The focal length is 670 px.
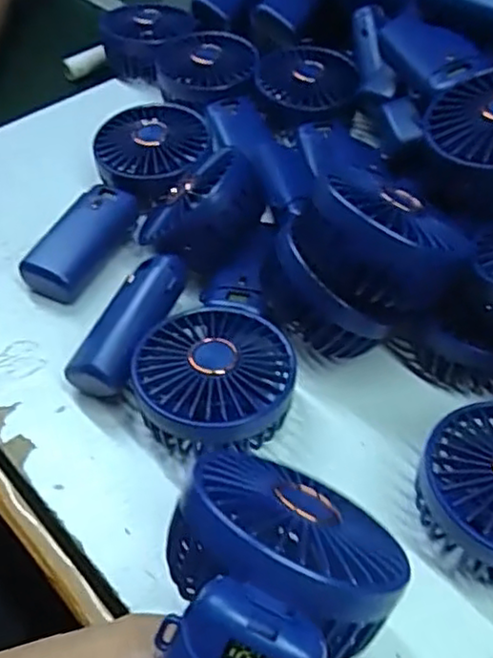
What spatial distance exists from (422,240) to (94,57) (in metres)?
0.487

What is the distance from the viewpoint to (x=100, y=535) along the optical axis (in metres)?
0.333

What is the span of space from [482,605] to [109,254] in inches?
12.21

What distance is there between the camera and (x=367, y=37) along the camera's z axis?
1.759ft

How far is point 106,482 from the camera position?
353 millimetres

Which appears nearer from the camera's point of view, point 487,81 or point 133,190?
point 487,81

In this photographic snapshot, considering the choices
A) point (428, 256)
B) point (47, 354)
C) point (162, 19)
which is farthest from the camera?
point (162, 19)

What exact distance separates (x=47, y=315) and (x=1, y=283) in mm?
47

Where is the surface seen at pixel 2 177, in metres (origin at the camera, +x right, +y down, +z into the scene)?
(-0.197, -0.122, 0.538)

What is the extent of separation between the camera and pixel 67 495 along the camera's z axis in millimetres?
348

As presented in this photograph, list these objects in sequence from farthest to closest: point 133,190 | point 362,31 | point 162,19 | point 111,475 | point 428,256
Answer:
1. point 162,19
2. point 362,31
3. point 133,190
4. point 111,475
5. point 428,256

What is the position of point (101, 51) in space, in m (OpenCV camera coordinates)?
(-0.146, -0.277, 0.677)

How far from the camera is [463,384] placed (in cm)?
39.3

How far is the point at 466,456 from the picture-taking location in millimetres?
317

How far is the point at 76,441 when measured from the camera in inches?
14.57

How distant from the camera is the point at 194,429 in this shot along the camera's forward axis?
1.071ft

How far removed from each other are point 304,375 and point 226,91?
0.275 m

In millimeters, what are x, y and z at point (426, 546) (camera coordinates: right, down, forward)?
(89, 108, 330)

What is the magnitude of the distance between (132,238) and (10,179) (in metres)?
0.139

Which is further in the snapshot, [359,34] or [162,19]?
[162,19]

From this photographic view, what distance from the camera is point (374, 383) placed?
1.306 feet

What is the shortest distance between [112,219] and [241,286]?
0.382 ft

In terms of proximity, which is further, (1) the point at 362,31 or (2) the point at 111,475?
(1) the point at 362,31
